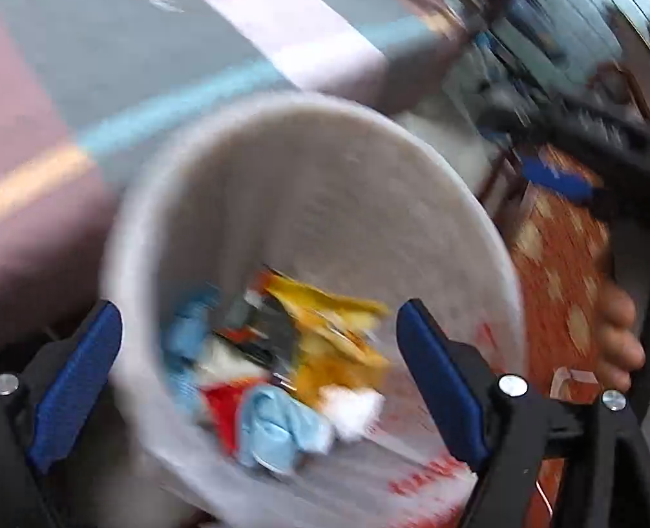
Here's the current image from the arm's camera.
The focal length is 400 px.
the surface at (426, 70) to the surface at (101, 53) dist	42.5cm
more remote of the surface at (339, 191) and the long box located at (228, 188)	Not in view
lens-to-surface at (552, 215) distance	60.8cm
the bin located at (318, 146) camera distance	28.2cm
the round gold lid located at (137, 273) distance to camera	Not in the image
